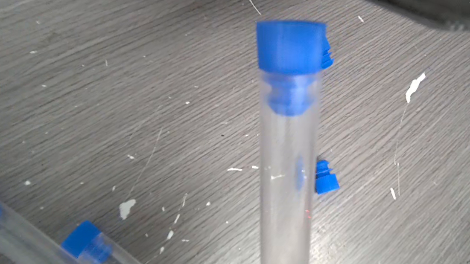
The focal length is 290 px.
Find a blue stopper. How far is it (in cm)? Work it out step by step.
Position in the image: (326, 179)
Opposite edges: (320, 160), (328, 191)
Apparent size = sqrt((328 - 320)^2 + (191 - 160)^2) = 32 px
Physical size: about 2.1 cm
Depth = focal length * physical size / apparent size = 290 * 2.1 / 32 = 19.0 cm
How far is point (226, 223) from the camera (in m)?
0.18
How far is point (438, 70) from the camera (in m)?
0.27
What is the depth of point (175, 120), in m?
0.18
